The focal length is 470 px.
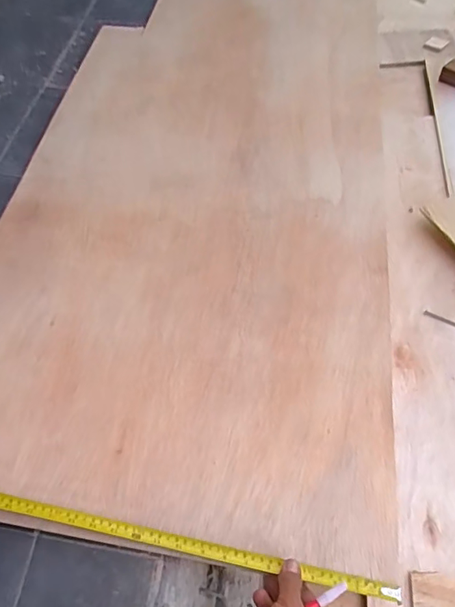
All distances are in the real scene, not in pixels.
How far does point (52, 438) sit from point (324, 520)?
1.166ft

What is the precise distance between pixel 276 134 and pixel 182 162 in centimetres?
20.4

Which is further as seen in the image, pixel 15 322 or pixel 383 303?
pixel 383 303

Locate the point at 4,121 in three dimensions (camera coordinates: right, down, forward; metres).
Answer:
(-0.466, -0.378, 0.989)

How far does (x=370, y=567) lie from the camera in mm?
539

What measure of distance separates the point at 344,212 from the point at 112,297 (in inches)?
17.27

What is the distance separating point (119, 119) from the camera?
40.43 inches

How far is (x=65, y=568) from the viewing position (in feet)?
1.679

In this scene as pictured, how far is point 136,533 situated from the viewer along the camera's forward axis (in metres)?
0.515

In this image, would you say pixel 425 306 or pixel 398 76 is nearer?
pixel 425 306

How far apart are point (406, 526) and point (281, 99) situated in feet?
2.858

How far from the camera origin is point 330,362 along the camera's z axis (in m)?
0.690

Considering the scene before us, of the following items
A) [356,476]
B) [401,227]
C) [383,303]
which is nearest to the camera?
[356,476]

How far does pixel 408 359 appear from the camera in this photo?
836mm

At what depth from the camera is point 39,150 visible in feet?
3.058

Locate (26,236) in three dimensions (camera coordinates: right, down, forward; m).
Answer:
(-0.322, -0.106, 0.748)

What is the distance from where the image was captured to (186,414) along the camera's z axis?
2.033ft

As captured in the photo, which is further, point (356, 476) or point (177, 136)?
point (177, 136)

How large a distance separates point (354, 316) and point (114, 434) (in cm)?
39.9

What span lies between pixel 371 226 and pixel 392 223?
6.94 inches

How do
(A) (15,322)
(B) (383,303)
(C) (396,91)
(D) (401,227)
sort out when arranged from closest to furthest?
(A) (15,322) < (B) (383,303) < (D) (401,227) < (C) (396,91)

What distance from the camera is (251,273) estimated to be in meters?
0.778

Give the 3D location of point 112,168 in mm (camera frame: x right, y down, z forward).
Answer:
(-222, -256, 914)
